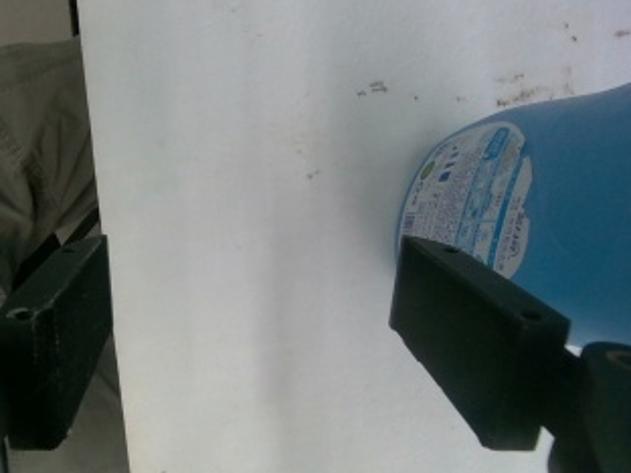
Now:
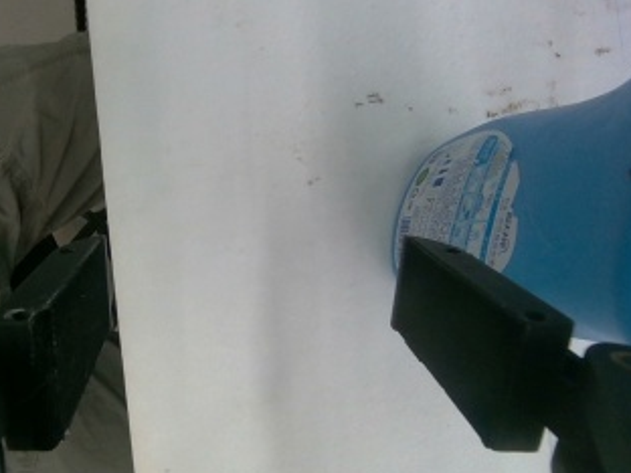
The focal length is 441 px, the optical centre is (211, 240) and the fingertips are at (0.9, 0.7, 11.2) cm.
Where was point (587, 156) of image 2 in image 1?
[607, 153]
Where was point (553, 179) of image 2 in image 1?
[569, 177]
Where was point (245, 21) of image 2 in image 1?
[243, 5]
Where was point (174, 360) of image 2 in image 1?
[170, 360]
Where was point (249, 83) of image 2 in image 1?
[247, 72]
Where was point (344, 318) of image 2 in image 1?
[346, 317]
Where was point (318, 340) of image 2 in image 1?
[319, 340]
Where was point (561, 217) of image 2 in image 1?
[577, 220]
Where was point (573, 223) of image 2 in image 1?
[590, 227]
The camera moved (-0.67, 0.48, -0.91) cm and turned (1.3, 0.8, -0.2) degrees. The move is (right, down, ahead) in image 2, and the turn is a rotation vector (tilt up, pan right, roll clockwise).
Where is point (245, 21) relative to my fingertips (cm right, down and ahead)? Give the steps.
Match in image 1: (243, 5)
Lens distortion: small
Without the rotation = (243, 5) rotated by (-1.3, -0.8, 0.2) degrees = (237, 18)
Parallax in x = 237 - 245 = -8 px, too small to triangulate
Depth: about 24.9 cm
Right of the camera = (x - centre x) * depth / focal length = (245 - 211) * 24.9 / 441 = 1.9 cm
Down from the camera = (y - centre y) * depth / focal length = (21 - 240) * 24.9 / 441 = -12.4 cm
Offset = (right, down, depth) - fingertips = (1.9, -12.4, 24.9) - (0.9, 0.7, 11.2) = (1.0, -13.1, 13.7) cm
Between the fingers? no
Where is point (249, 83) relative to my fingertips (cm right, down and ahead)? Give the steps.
Match in image 1: (247, 72)
Lens distortion: small
Without the rotation = (247, 72) rotated by (-1.3, -0.8, 0.2) degrees = (241, 84)
Parallax in x = 241 - 249 = -8 px, too small to triangulate
Depth: about 24.9 cm
Right of the camera = (x - centre x) * depth / focal length = (249 - 211) * 24.9 / 441 = 2.1 cm
Down from the camera = (y - centre y) * depth / focal length = (83 - 240) * 24.9 / 441 = -8.9 cm
Offset = (right, down, depth) - fingertips = (2.1, -8.9, 24.9) - (0.9, 0.7, 11.2) = (1.2, -9.6, 13.7) cm
Between the fingers? no
